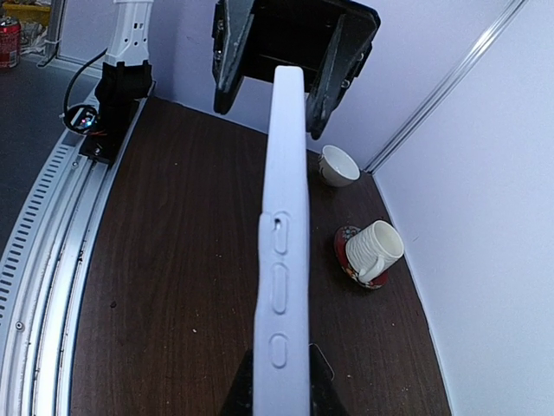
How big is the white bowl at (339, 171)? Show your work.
Physical size ≈ 11.6 cm
Opposite edges: (326, 145), (346, 185)
Size in the image = √((346 − 326)² + (185 − 145)²) = 45 px
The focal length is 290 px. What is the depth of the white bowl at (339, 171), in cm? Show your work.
Distance = focal length × physical size ÷ size in the image = 290 × 11.6 ÷ 45 = 74.8 cm
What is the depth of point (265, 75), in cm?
18.4
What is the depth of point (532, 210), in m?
0.478
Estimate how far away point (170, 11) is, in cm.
51.8
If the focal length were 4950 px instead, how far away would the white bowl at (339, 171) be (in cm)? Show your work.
Distance = focal length × physical size ÷ size in the image = 4950 × 11.6 ÷ 45 = 1276.0 cm
